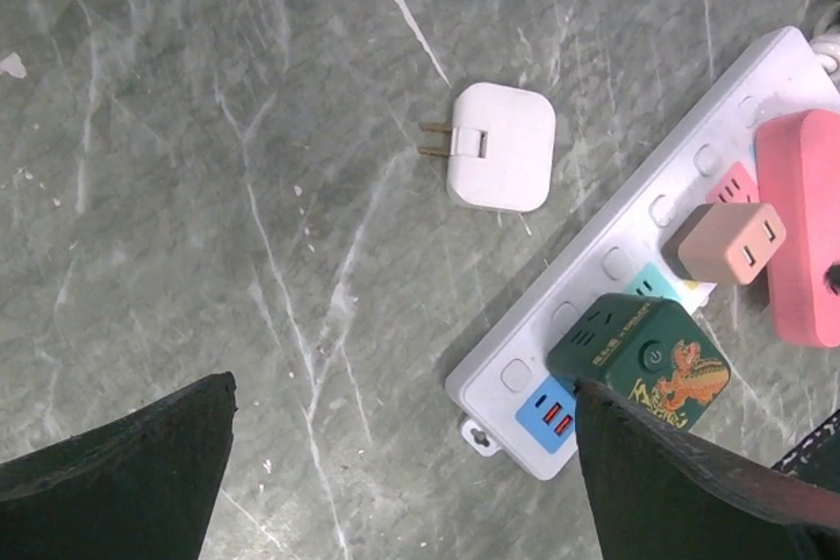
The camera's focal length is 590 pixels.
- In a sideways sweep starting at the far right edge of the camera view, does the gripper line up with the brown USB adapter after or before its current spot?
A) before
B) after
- A) before
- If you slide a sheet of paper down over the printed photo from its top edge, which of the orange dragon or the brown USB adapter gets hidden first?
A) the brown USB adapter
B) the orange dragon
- A) the brown USB adapter
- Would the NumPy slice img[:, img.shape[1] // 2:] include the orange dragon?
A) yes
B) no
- A) yes
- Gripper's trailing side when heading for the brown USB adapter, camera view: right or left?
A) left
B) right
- A) left
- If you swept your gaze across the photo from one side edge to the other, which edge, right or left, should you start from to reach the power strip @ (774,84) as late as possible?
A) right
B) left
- B) left
